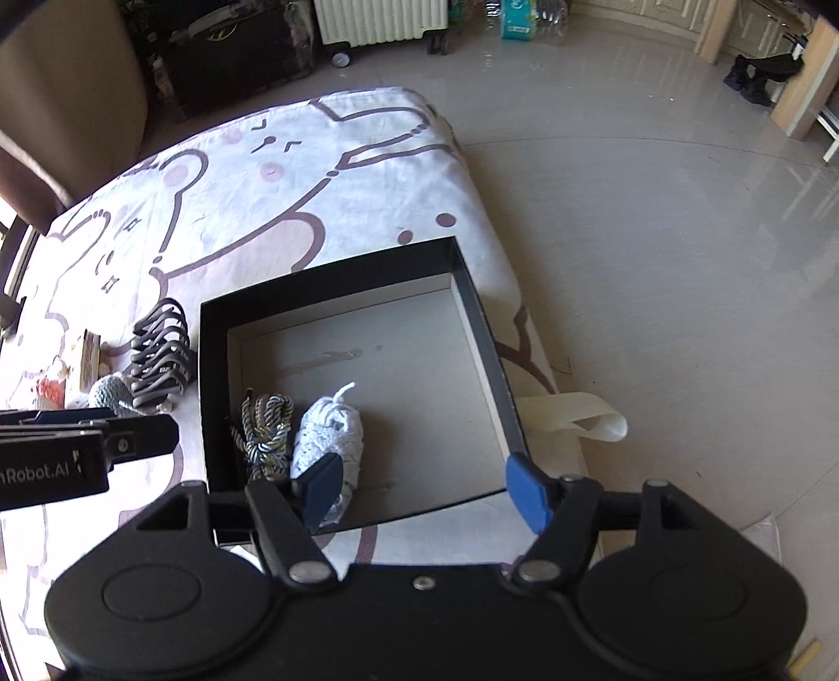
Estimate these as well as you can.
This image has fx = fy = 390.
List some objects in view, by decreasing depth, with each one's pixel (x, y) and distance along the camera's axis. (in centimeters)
1. black storage box: [408, 324], 31.9 cm
2. cream ribbon: [549, 413], 28.9 cm
3. braided cord bundle: [266, 422], 25.6 cm
4. white yarn bundle: [330, 425], 25.1 cm

